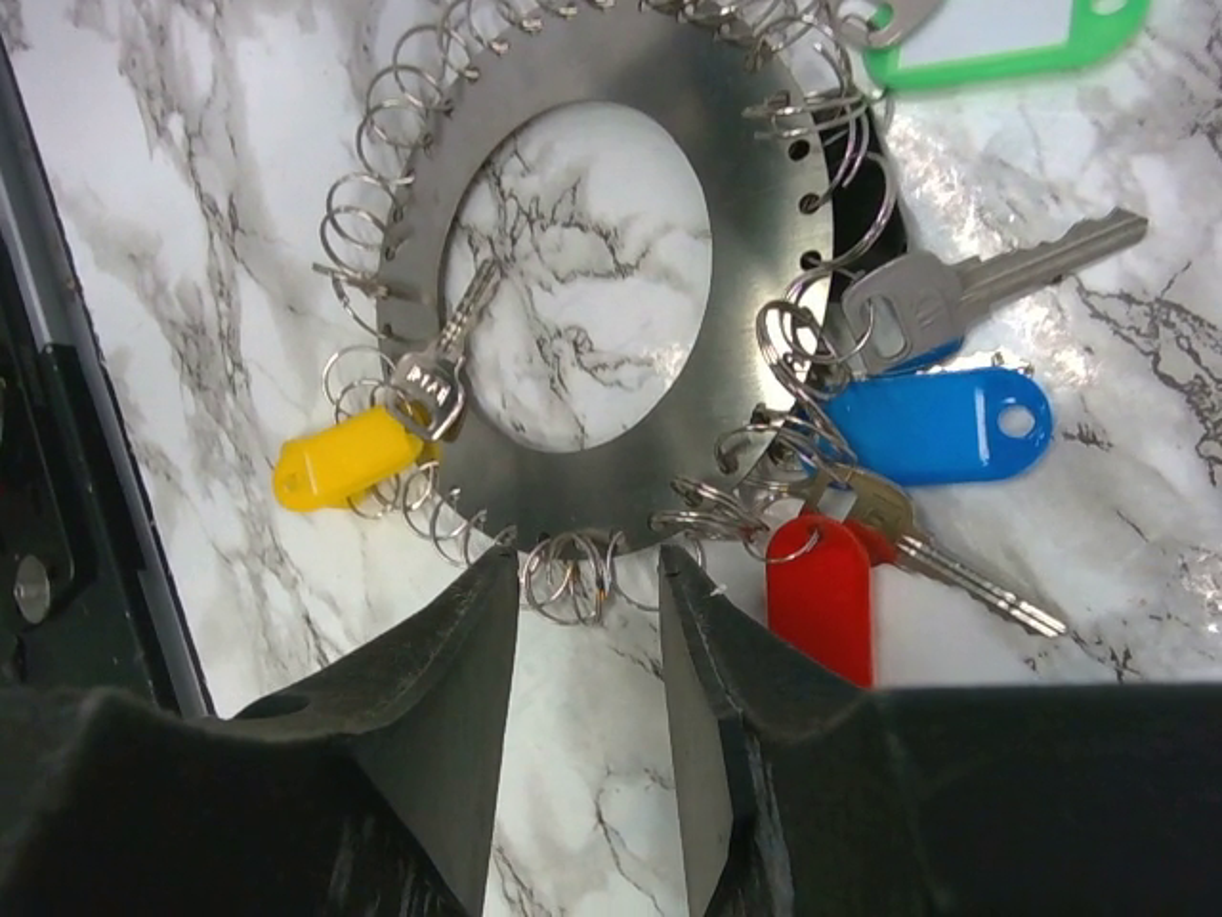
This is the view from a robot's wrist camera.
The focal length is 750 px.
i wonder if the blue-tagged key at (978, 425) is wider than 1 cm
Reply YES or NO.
YES
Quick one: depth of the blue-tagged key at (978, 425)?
14.2 cm
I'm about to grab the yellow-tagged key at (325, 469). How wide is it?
2.1 cm
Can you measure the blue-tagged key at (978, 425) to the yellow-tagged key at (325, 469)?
16.9 cm
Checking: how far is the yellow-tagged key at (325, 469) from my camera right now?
21.4 cm
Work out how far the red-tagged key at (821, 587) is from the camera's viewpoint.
15.6 cm
